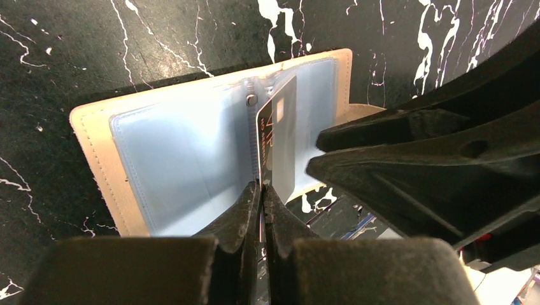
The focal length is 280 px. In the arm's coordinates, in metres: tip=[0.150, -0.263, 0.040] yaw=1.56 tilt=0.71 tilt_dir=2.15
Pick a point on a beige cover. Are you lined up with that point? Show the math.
Beige cover: pixel (90, 115)
Going straight down, the gripper lands at: (240, 171)
Error right in the picture ≈ -0.067 m
Error up in the picture ≈ 0.048 m
Picture right, in the arm's axes = (cos(yaw), sin(yaw)) = (cos(1.56), sin(1.56)) = (0.011, 1.000)
Picture up, in the arm's axes = (-sin(yaw), cos(yaw)) = (-1.000, 0.011)
Move = error right × picture right + error up × picture up = -0.067 × (0.011, 1.000) + 0.048 × (-1.000, 0.011) = (-0.049, -0.066) m
New position = tip + move = (0.150, -0.263) + (-0.049, -0.066) = (0.101, -0.329) m
Length of the move = √((-0.049)² + (-0.066)²) = 0.082 m
Lined up (within 0.02 m)? 0.082 ≥ 0.02, so no
